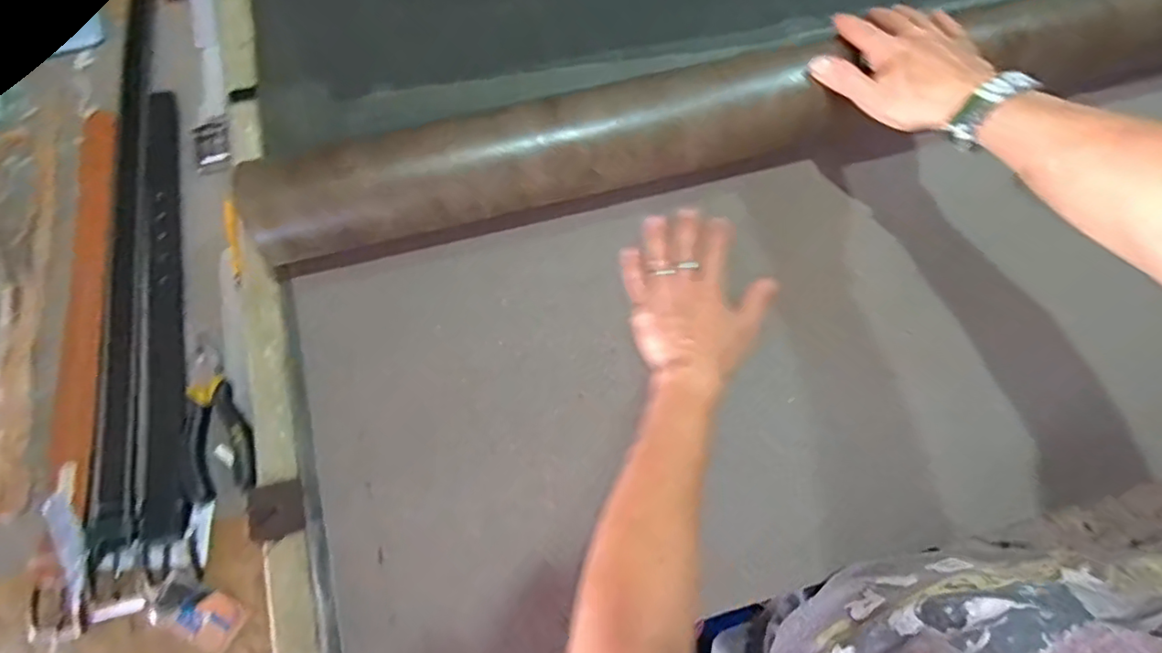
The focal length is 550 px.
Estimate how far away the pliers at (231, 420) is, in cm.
51.4
